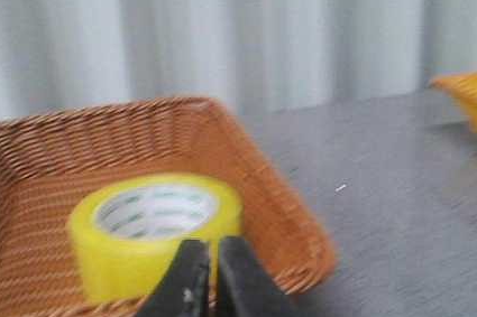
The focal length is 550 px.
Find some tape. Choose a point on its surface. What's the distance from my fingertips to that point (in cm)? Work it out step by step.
Where the fingertips would meet: pixel (207, 303), depth ≈ 11.6 cm
Tape: pixel (127, 227), depth ≈ 37.0 cm
Ahead = object depth - fingertip depth = 37.0 - 11.6 = 25.4 cm
Right of the fingertips ≈ -5.5 cm
Down from the fingertips ≈ 2.1 cm
Distance = sqrt(ahead^2 + right^2 + down^2) = sqrt(25.4^2 + (-5.5)^2 + 2.1^2) = 26.1 cm
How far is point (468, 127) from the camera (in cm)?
62.4
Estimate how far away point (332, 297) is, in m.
0.365
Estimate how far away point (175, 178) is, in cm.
39.9
